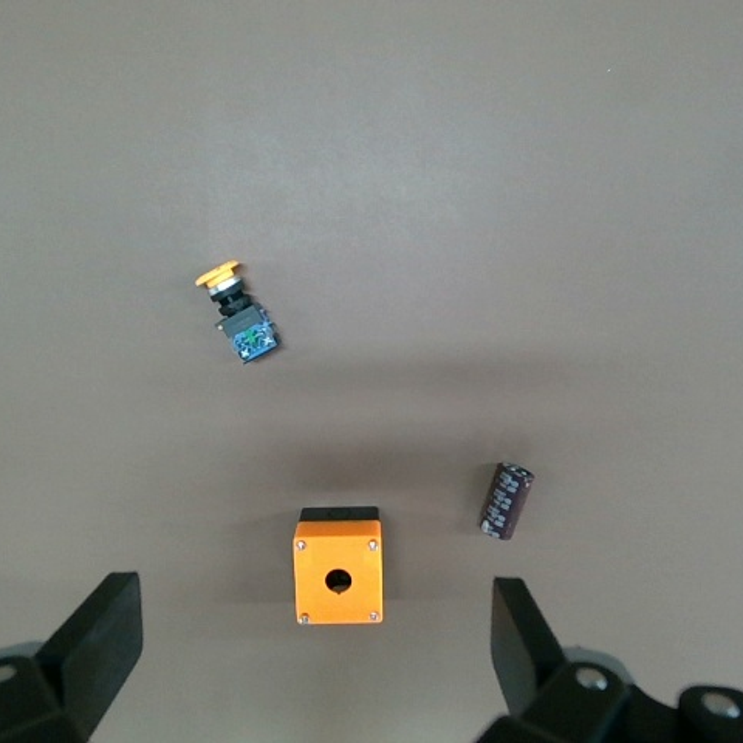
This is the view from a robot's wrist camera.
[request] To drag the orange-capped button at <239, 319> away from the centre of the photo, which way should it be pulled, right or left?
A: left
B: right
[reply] A: left
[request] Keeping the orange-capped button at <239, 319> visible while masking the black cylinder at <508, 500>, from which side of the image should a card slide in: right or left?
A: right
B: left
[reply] A: right
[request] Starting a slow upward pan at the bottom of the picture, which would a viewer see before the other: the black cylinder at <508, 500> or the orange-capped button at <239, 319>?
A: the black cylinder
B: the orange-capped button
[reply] A: the black cylinder
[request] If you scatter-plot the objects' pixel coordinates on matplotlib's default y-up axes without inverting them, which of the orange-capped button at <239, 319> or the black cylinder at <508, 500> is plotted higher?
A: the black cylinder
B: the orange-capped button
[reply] A: the black cylinder
